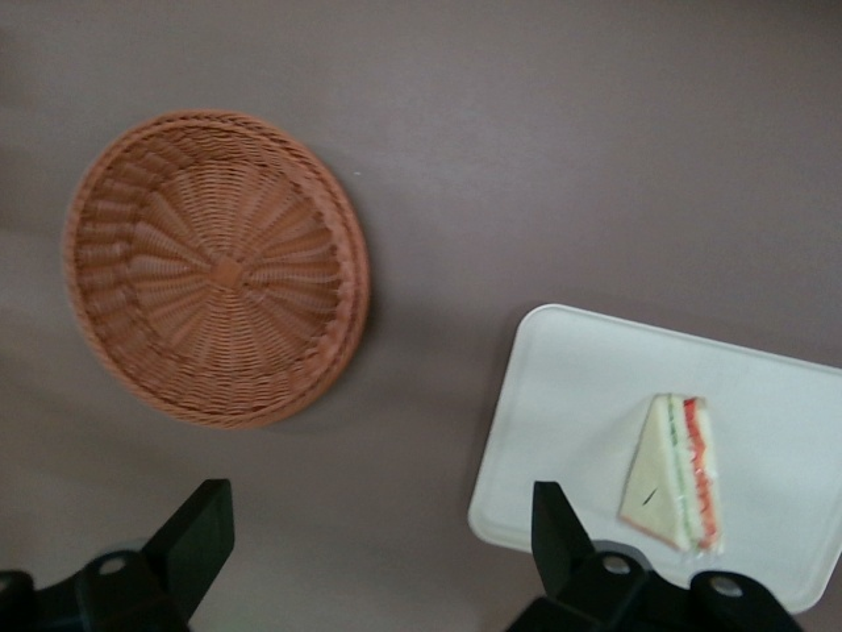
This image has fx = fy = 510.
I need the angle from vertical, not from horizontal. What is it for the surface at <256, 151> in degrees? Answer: 29
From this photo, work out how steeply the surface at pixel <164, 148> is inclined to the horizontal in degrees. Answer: 59
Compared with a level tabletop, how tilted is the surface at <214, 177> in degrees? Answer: 2
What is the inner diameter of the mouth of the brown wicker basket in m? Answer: 0.27
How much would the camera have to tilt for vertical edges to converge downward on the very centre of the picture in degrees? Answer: 11
